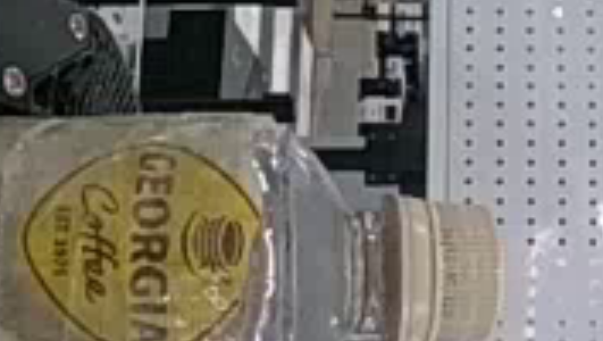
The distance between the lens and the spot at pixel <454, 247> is 128 mm.
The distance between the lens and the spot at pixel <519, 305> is 551 mm.
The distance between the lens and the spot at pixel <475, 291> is 127 mm.
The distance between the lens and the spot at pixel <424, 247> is 127 mm.
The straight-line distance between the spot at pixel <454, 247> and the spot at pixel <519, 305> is 455 mm.
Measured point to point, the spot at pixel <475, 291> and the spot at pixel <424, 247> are 12 mm apart.
